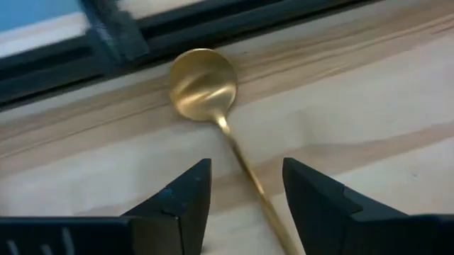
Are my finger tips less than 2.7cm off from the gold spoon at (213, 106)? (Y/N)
N
